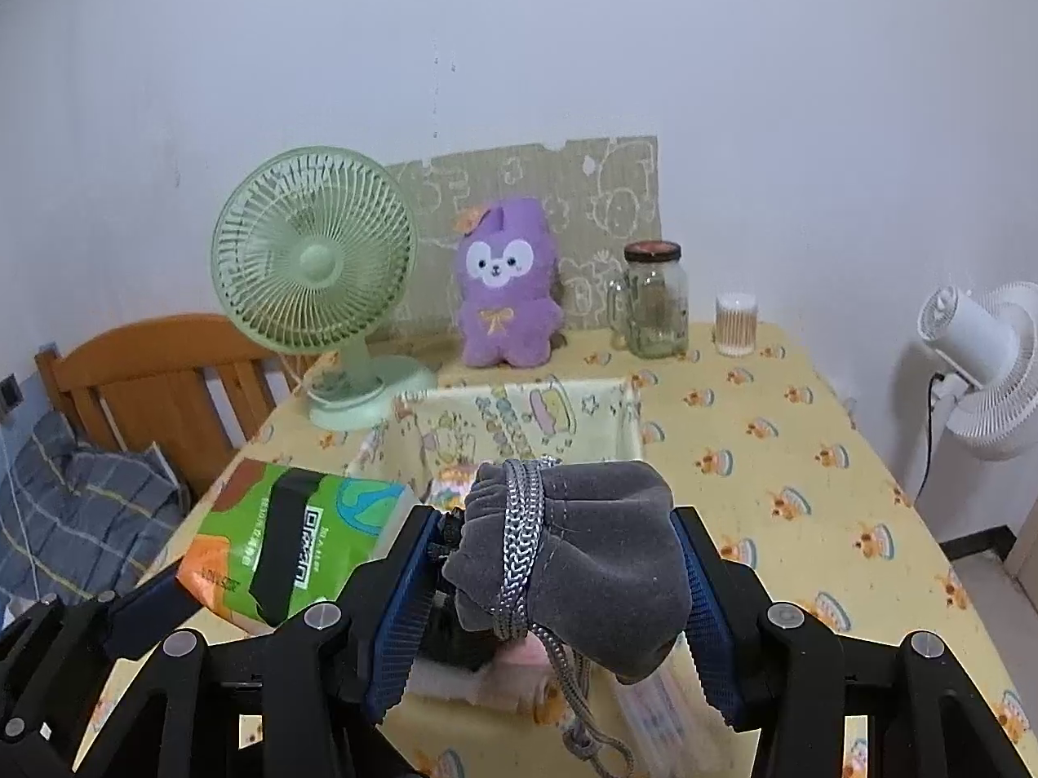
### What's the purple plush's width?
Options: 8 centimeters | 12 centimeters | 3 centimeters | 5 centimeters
12 centimeters

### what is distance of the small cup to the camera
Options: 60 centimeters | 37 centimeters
60 centimeters

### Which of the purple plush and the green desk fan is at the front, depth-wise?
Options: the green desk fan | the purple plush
the green desk fan

